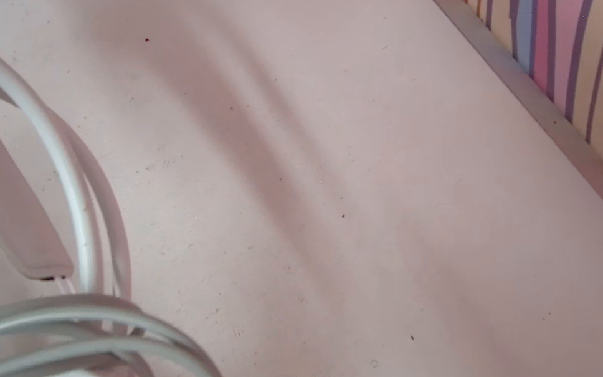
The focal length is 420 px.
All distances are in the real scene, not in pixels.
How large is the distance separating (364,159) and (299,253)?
0.231ft

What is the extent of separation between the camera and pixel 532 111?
1.064ft

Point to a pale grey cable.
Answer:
(71, 303)

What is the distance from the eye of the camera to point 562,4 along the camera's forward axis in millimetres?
302

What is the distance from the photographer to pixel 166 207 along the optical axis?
238mm

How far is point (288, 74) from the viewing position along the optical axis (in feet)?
0.918

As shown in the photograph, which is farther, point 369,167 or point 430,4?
point 430,4

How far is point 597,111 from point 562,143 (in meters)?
0.028

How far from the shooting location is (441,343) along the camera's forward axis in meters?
0.250

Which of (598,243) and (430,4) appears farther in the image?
(430,4)

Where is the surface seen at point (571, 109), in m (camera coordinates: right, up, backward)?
(0.184, 0.052, -0.329)

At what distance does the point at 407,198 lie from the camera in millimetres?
271

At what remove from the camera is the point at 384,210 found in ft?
0.871

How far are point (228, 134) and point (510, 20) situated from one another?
224mm

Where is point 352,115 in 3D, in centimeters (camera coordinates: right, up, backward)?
(3.0, 4.5, -28.0)

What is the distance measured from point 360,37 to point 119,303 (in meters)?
0.247

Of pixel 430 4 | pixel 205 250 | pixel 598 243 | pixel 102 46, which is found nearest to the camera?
pixel 205 250

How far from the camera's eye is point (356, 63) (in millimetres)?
293
